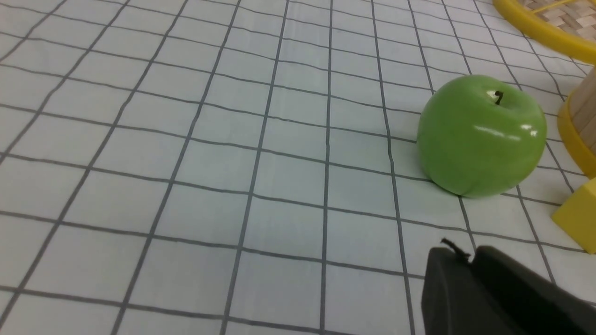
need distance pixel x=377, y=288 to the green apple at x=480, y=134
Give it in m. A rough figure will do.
roughly 0.11 m

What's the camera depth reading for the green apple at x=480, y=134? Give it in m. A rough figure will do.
It's 0.26 m away.

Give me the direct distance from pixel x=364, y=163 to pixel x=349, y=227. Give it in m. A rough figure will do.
Estimated: 0.06 m.

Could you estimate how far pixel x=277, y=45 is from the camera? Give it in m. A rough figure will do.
Depth: 0.39 m.

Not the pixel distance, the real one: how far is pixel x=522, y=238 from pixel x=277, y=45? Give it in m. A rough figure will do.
Around 0.26 m.

